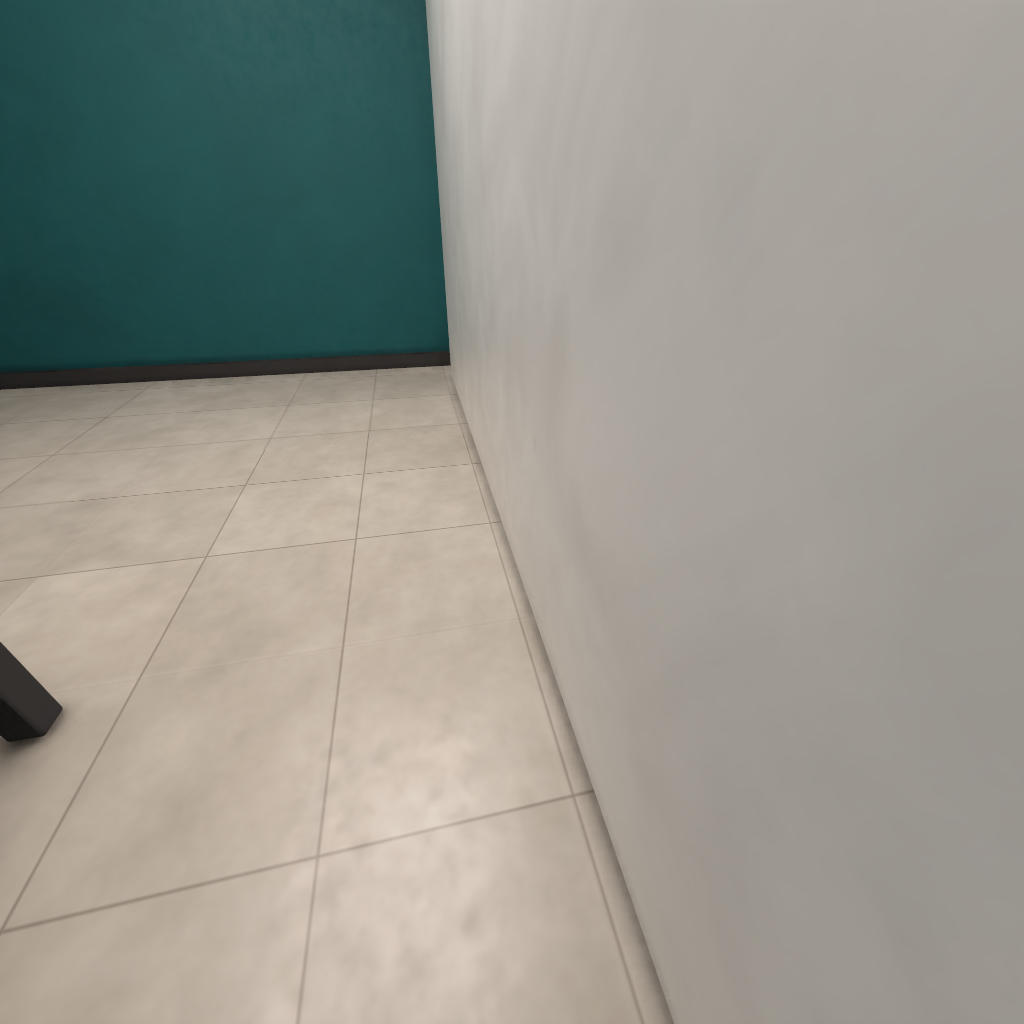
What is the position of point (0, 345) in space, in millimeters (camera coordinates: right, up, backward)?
(-3055, 994, -2660)

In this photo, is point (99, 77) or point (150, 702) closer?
point (150, 702)

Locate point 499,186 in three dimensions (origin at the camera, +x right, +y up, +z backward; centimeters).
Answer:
(-2.9, 75.9, -103.8)

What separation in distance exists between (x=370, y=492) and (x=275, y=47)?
2.397 metres

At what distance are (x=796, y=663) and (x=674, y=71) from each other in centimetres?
48.9

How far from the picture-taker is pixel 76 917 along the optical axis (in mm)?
698

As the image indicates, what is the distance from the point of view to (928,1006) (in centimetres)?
25.2

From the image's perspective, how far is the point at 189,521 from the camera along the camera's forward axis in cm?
158.8

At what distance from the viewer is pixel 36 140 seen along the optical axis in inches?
88.27

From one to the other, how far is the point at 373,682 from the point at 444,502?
2.590 feet

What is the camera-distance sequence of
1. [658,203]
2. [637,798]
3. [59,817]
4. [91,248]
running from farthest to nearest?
[91,248]
[59,817]
[637,798]
[658,203]

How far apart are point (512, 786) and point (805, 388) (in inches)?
33.86

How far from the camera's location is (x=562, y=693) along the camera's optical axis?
3.272ft

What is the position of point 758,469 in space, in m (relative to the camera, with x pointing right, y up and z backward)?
(0.185, 0.032, -0.333)

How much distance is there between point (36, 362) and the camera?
2742mm

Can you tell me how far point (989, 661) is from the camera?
205mm

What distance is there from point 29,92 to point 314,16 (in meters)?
1.420

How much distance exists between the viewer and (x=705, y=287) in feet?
1.210

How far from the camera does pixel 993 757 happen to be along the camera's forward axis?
20.8 cm

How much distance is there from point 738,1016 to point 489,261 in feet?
4.878

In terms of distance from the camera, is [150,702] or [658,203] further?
[150,702]

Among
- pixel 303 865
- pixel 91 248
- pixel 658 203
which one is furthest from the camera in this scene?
pixel 91 248

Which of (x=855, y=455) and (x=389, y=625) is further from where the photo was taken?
(x=389, y=625)
